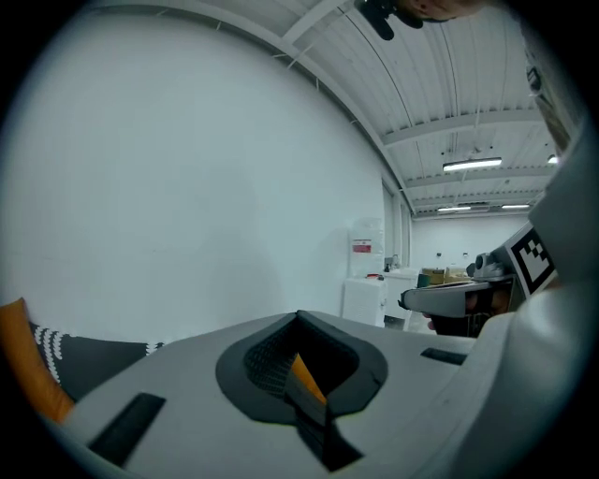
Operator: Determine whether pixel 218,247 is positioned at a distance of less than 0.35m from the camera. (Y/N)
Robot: N.
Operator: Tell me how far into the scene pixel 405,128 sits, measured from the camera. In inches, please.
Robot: 56.7in.
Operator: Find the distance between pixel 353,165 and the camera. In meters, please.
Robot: 1.370m.
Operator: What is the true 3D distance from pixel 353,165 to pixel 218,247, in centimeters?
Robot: 149.9cm.
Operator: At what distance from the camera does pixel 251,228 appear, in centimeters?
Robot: 64.6cm.
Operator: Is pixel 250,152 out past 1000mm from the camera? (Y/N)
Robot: N.
